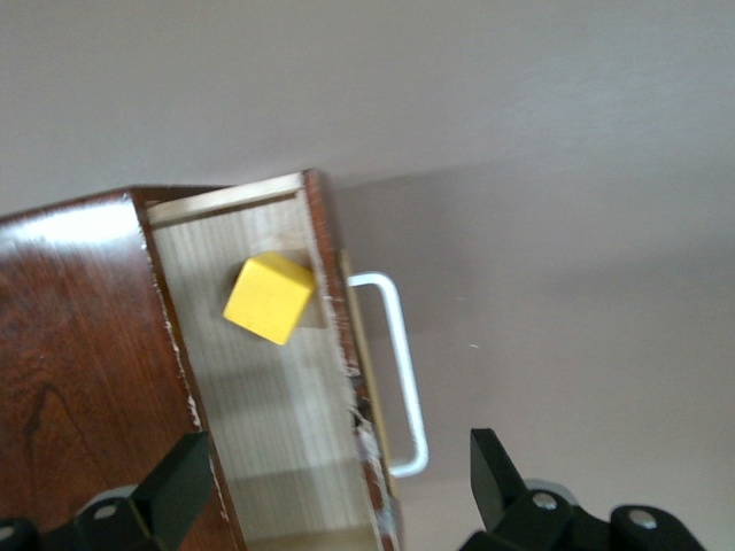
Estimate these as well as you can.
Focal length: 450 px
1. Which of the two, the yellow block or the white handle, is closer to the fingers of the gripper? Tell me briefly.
The closer one is the yellow block.
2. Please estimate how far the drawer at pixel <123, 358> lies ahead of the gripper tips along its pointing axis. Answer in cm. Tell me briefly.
Approx. 13.1 cm.
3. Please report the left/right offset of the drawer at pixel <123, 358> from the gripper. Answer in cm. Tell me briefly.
15.2 cm to the left, approximately.
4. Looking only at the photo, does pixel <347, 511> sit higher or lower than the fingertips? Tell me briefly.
In the photo, pixel <347, 511> appears lower than the fingertips.
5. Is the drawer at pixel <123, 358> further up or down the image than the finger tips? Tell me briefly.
The drawer at pixel <123, 358> is further up in the image.
